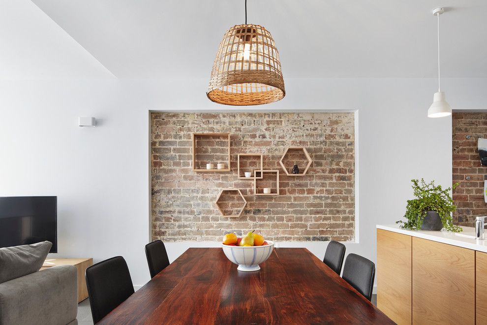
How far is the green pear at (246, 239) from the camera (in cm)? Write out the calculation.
Opposite edges: (249, 231), (249, 246)
Physical size ~ 8.5 cm
Size in the image = 246 - 231 = 15 px
Focal length ~ 310 px
Distance = focal length * physical size / size in the image = 310 * 8.5 / 15 = 175.7 cm
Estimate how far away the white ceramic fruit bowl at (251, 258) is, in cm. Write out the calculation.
Opposite edges: (222, 250), (273, 246)
Physical size ~ 29.1 cm
Size in the image = sqrt((273 - 222)**2 + (250 - 246)**2) = 51 px
Distance = focal length * physical size / size in the image = 310 * 29.1 / 51 = 176.9 cm
